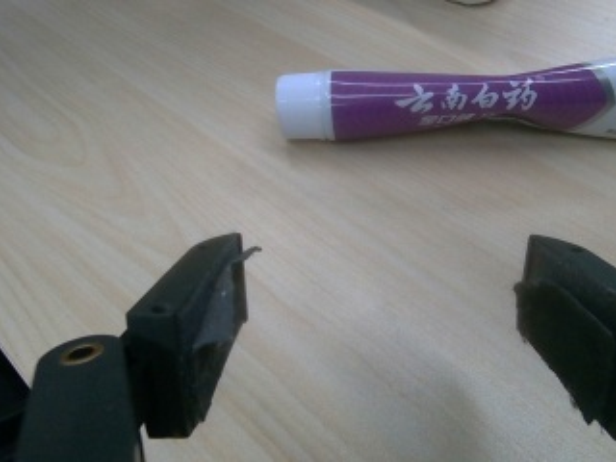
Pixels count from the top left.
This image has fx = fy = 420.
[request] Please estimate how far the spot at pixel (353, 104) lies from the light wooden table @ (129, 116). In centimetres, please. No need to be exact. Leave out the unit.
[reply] 11
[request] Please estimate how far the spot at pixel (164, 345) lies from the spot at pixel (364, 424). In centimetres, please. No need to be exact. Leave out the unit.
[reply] 8
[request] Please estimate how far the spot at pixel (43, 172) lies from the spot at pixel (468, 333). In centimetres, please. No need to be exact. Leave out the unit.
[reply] 19
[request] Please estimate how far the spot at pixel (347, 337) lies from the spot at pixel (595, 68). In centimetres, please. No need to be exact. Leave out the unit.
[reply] 14
